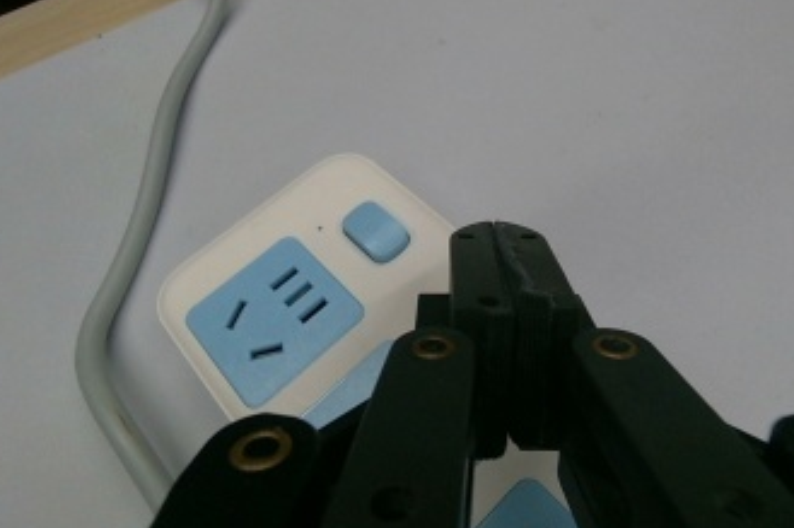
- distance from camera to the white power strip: 129 millimetres
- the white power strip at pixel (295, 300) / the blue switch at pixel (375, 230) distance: 26 millimetres
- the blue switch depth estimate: 135 millimetres
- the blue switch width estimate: 12 millimetres
